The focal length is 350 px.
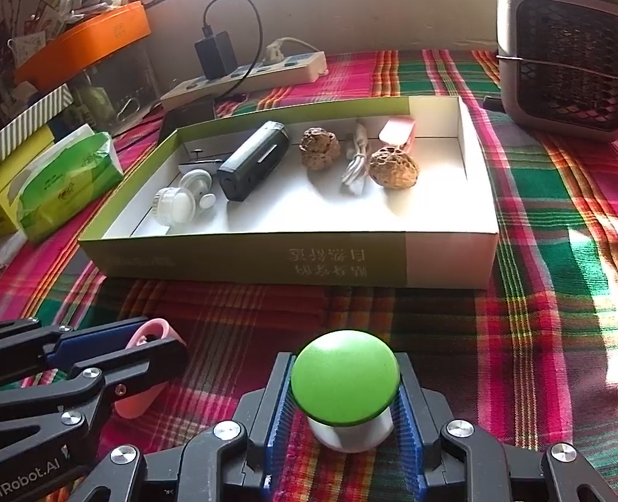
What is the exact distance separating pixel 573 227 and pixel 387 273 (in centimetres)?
11.7

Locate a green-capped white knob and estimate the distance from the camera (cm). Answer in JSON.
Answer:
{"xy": [344, 386], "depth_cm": 9.7}

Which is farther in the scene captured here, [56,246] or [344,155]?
[56,246]

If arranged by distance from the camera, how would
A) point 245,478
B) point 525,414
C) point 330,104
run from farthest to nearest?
1. point 330,104
2. point 525,414
3. point 245,478

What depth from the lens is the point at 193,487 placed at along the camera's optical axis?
0.188 ft

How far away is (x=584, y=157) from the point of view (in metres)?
0.199

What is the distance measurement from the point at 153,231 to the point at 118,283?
5.0 cm

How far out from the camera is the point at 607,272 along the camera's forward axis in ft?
0.429

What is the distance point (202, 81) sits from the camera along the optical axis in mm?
488

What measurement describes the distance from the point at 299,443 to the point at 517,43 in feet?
0.940

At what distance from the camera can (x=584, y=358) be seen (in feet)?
0.352

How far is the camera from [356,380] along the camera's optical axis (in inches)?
3.83

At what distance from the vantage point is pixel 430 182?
0.677ft

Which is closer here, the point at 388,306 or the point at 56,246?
the point at 388,306

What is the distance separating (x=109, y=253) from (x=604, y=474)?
0.275 metres

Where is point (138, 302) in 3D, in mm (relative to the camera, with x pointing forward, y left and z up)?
(194, 105, -30)

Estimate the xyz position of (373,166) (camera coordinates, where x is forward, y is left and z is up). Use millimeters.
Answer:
(198, -37, 50)

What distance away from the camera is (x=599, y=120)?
0.617ft
